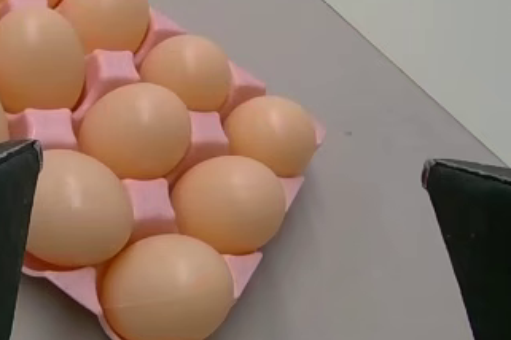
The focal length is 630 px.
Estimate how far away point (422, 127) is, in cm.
34.2
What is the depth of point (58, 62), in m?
0.245
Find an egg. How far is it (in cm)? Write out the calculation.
Pixel: (169, 288)
Edges: (99, 293), (233, 293)
Size in pixels = 233 − 99 = 134 px
Real size ≈ 4.4 cm
Depth = focal length × real size ÷ size in pixels = 630 × 4.4 ÷ 134 = 20.7 cm
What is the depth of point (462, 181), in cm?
9.1
